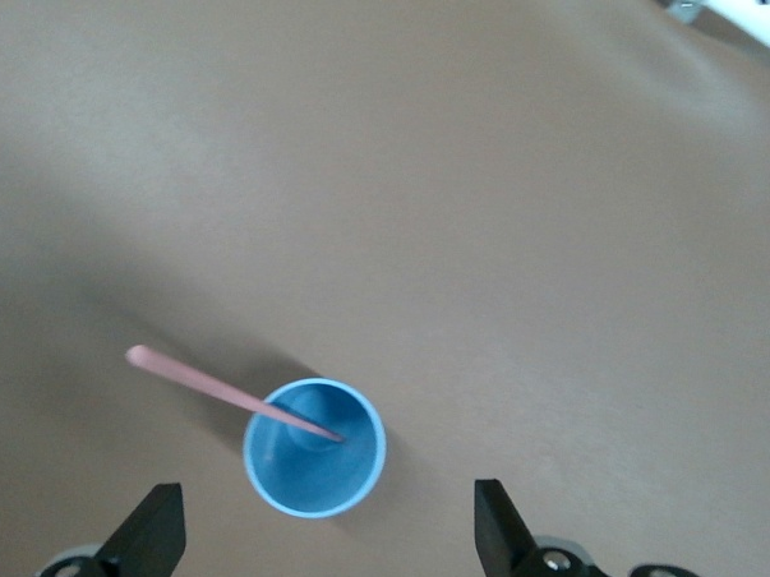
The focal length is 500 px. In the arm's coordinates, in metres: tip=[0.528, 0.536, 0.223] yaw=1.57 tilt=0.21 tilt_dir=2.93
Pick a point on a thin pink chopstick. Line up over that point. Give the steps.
Thin pink chopstick: at (240, 398)
Where the gripper would land: (335, 413)
Error right in the picture ≈ -0.045 m
Error up in the picture ≈ 0.024 m
Picture right, in the arm's axes = (cos(yaw), sin(yaw)) = (cos(1.57), sin(1.57)) = (0.001, 1.000)
Picture up, in the arm's axes = (-sin(yaw), cos(yaw)) = (-1.000, 0.001)
Move = error right × picture right + error up × picture up = -0.045 × (0.001, 1.000) + 0.024 × (-1.000, 0.001) = (-0.024, -0.045) m
Goal = tip + move = (0.528, 0.536) + (-0.024, -0.045) = (0.504, 0.491) m
Length of the move = √((-0.024)² + (-0.045)²) = 0.051 m
Already lined up (within 0.02 m)? 0.051 ≥ 0.02, so no
